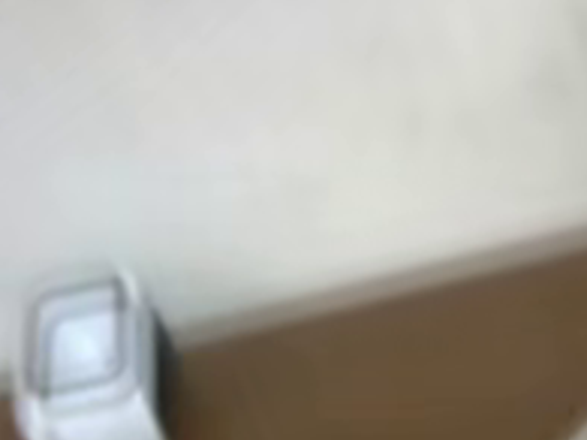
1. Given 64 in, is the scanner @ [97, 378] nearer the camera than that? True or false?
True
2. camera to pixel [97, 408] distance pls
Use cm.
70.0 cm
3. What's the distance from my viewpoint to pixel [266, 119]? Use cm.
72.2 cm
